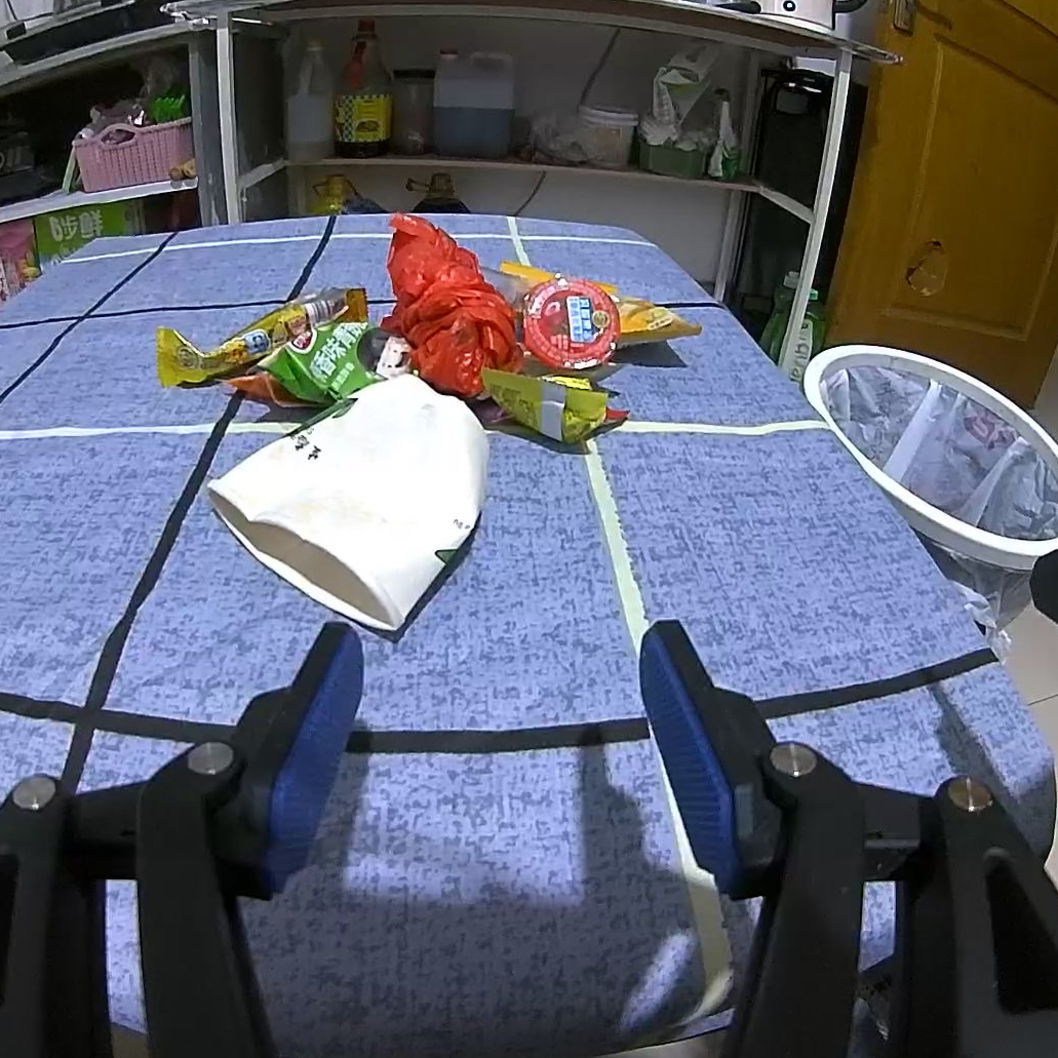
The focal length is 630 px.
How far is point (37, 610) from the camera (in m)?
0.174
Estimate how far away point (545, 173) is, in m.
1.300
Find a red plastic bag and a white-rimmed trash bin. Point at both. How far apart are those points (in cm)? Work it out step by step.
Red plastic bag: at (458, 327), depth ≈ 26.4 cm
White-rimmed trash bin: at (971, 471), depth ≈ 42.5 cm
Gap in the image plane ≈ 42.2 cm
Depth gap = 42.5 − 26.4 = 16.1 cm
Distance = √(gap in the image plane² + depth gap²) = √(42.2² + 16.1²) = 45.2 cm
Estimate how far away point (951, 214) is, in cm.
97.7
